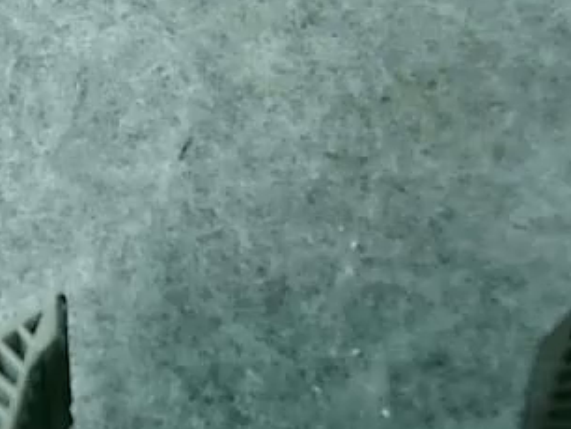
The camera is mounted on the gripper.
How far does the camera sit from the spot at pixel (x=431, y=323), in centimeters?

15.2 centimeters

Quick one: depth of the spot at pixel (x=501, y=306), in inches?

6.0 inches

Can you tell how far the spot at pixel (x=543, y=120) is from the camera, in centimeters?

16.0 centimeters

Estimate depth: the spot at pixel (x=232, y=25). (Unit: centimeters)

16.2 centimeters

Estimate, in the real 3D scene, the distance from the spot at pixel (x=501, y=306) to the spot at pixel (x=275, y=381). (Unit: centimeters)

4.1 centimeters

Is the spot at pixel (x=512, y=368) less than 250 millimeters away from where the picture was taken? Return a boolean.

true

